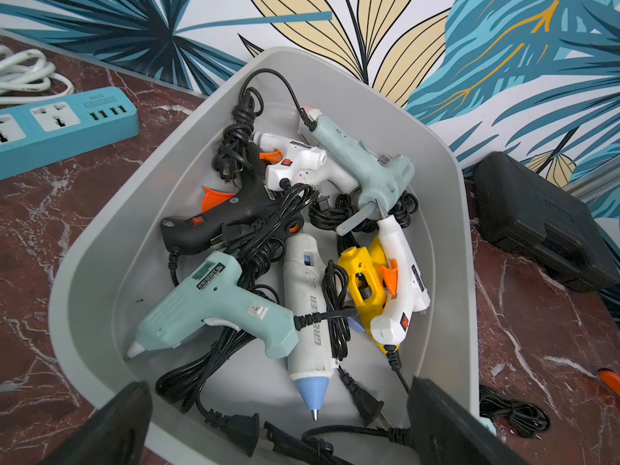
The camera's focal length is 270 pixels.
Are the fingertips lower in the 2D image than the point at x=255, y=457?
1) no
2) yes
1
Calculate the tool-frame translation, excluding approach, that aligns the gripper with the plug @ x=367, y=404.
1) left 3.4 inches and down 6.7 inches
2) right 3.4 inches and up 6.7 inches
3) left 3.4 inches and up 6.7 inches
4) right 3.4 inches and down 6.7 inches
4
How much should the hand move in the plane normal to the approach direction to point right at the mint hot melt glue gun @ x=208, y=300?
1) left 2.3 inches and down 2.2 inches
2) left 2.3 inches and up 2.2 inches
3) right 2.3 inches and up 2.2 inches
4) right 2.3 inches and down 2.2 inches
1
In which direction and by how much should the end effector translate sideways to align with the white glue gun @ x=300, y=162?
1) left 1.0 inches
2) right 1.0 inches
2
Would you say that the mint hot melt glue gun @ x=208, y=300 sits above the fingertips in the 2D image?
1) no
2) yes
2
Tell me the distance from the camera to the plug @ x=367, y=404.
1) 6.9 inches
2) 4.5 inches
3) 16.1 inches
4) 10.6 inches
4
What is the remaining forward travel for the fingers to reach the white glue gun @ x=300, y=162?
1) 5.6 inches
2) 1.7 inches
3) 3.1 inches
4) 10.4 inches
4
